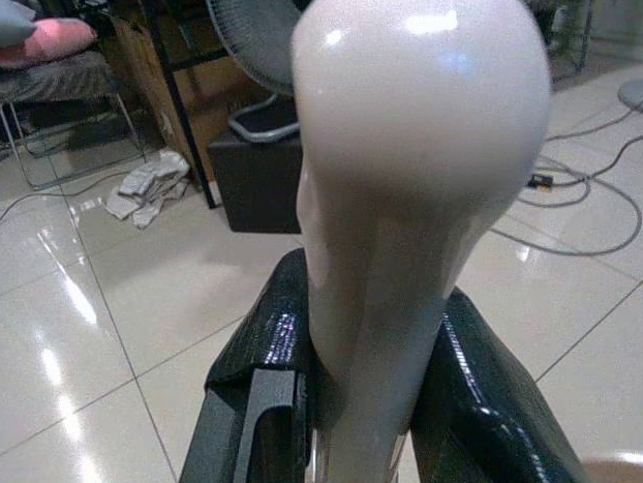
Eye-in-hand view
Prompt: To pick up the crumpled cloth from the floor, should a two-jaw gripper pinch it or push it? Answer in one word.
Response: Pinch

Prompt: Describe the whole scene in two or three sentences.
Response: A glossy white object with a rounded, bulging top fills the middle of the view, between two dark gripper jaws. Behind it is a shiny pale tiled floor with a fan, a black box-like object, a loose cable and a crumpled pale cloth. A metal-legged seat with a pink cushion stands at the upper left.

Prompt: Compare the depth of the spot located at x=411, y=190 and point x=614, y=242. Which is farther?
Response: point x=614, y=242

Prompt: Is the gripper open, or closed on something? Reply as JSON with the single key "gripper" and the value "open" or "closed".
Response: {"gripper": "closed"}

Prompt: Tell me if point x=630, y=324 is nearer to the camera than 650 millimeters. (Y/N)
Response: N

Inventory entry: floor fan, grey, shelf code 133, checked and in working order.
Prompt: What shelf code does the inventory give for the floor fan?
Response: Shelf code 133

